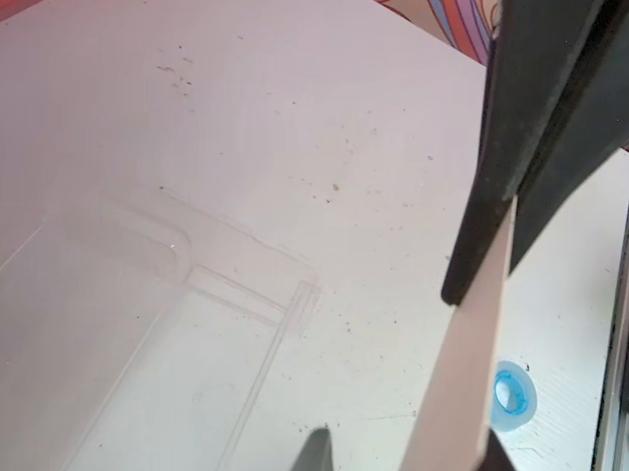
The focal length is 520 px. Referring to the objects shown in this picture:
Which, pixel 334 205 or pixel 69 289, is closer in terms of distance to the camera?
pixel 69 289

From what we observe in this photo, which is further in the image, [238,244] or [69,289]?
[238,244]

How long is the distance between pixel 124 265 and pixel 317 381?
184mm

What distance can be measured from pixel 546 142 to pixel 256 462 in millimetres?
361

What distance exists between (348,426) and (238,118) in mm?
313

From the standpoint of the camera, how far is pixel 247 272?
488mm

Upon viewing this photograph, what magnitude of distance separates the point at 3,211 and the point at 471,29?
61.7 cm

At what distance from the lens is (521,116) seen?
0.111 metres

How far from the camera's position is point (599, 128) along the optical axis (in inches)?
4.15

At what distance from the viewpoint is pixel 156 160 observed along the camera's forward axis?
1.738ft

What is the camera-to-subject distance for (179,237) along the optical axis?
19.47 inches

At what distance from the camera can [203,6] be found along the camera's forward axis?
0.654 m

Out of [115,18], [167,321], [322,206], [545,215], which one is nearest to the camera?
[545,215]

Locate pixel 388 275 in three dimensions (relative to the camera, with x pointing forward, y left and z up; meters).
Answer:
(0.512, -0.075, -0.035)

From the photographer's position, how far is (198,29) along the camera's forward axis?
2.079ft

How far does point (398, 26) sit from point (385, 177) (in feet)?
0.868

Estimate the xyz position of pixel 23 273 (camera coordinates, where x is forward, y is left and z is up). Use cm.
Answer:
(45.7, 22.1, -2.3)

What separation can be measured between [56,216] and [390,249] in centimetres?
29.5

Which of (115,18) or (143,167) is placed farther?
(115,18)

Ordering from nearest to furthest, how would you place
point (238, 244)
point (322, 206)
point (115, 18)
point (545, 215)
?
point (545, 215) < point (238, 244) < point (322, 206) < point (115, 18)

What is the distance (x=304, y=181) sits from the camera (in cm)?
55.0

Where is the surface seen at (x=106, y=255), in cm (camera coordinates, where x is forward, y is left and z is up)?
(47.5, 16.8, -1.2)

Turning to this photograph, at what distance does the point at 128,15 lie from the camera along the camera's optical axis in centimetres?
62.2
